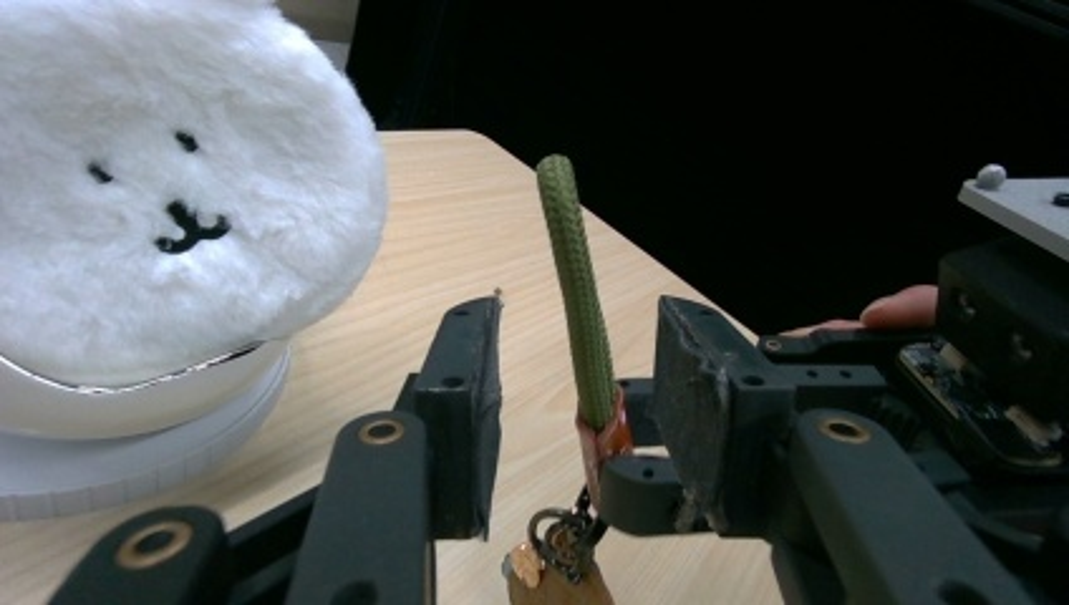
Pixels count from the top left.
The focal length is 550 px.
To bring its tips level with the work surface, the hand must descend 0.167 meters.
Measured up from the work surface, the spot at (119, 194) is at 0.114 meters.
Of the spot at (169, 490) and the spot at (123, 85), the spot at (123, 85) is higher.
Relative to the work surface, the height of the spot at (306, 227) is 0.113 meters.
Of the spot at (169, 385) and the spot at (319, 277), the spot at (319, 277) is higher.
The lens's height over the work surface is 0.231 meters.
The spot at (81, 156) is 0.123 meters above the work surface.
